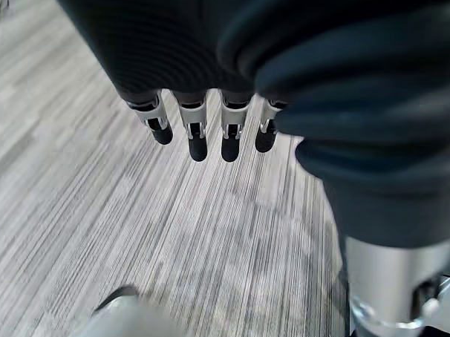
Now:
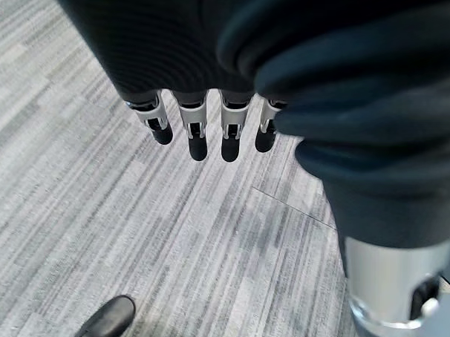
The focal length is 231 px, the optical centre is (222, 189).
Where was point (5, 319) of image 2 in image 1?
[20, 321]
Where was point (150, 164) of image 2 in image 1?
[137, 179]
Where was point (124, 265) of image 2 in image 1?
[123, 264]
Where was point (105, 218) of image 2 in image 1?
[103, 227]
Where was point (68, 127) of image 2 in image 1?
[62, 153]
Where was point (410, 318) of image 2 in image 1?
on the gripper
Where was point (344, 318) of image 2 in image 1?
[312, 290]
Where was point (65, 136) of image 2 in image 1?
[61, 161]
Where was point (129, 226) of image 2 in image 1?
[124, 232]
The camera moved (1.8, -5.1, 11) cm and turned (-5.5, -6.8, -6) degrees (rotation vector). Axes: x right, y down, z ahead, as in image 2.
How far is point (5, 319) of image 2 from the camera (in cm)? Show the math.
In image 1: (20, 321)
Lens distortion: small
Without the rotation = (20, 321) rotated by (5.5, 6.8, 6) degrees = (61, 266)
Disparity in x = 61 − 5 = 56 px
Pixels from centre = 61 − 222 = -161 px
Depth = (focal length × move right − pixels from centre × move ahead) ÷ disparity = (231 × 1.8 − (-161) × 11) ÷ 56 = (415.8 − (-1771)) ÷ 56 = 2186.8 ÷ 56 = 39.1 cm
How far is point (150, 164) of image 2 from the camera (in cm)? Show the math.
In image 1: (137, 179)
Lens distortion: small
Without the rotation = (137, 179) rotated by (5.5, 6.8, 6) degrees = (169, 150)
Disparity in x = 169 − 150 = 19 px
Pixels from centre = 169 − 222 = -53 px
Depth = (focal length × move right − pixels from centre × move ahead) ÷ disparity = (231 × 1.8 − (-53) × 11) ÷ 19 = (415.8 − (-583)) ÷ 19 = 998.8 ÷ 19 = 52.6 cm
